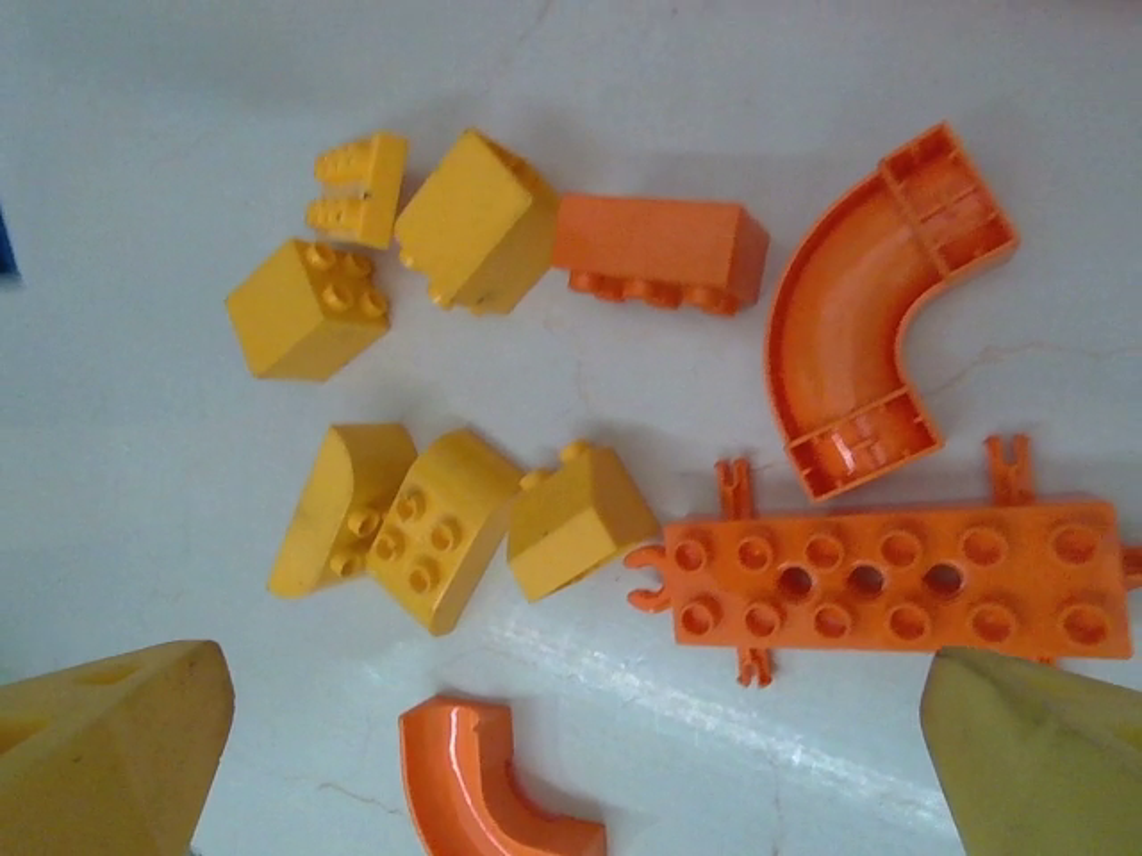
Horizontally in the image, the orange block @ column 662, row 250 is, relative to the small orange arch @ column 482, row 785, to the right.
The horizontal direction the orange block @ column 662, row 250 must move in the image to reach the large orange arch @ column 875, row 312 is right.
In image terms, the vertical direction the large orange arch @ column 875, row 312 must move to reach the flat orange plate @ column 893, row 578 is down.
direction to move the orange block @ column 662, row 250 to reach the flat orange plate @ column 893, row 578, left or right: right
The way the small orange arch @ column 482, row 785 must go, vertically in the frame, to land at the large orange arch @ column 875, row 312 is up.
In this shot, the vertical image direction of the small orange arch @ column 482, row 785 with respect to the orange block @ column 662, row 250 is down.
